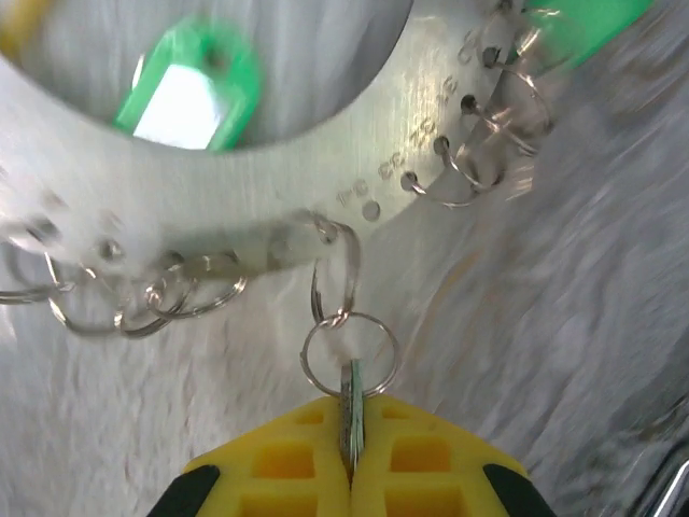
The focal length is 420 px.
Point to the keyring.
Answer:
(216, 205)

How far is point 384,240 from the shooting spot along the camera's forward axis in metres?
0.12

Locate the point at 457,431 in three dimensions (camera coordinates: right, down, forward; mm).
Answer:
(19, 30, 73)

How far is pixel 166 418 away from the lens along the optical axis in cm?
11.1

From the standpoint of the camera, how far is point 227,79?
0.09 m

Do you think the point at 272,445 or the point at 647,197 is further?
the point at 647,197

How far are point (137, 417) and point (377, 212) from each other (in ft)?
0.27

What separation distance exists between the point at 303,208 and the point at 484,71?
0.06 metres

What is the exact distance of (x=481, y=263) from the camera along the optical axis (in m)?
0.13

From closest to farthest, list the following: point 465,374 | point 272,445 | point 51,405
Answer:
point 272,445, point 51,405, point 465,374

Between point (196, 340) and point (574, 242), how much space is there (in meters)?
0.12

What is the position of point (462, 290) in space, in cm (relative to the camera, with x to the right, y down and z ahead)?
(3.6, 1.0, 12.9)

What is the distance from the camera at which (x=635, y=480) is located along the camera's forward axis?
7.92 inches

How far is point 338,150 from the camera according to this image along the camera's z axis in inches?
3.72

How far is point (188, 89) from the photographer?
0.09 m

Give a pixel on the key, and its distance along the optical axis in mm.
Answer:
[351,409], 79 mm

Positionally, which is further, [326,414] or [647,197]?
[647,197]

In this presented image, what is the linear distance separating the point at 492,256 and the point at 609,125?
54 mm

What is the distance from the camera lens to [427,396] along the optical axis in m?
0.14
